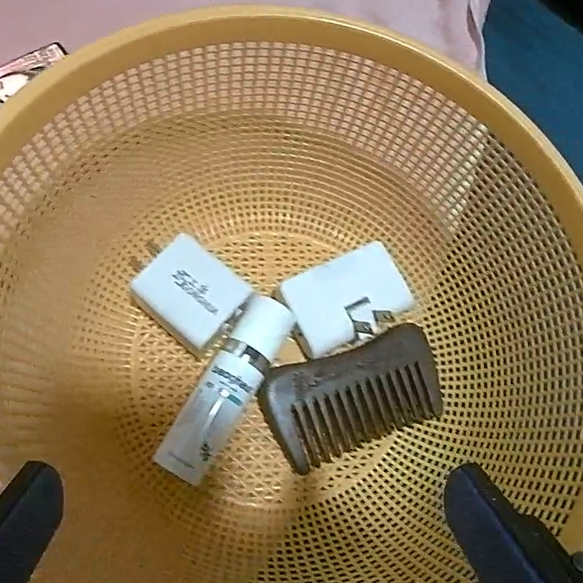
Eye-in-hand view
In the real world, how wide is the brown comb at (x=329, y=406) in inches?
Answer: 1.8 inches
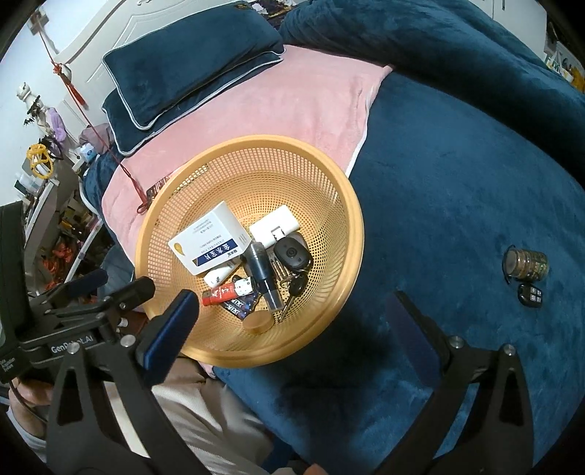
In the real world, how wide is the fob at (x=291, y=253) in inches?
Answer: 1.4 inches
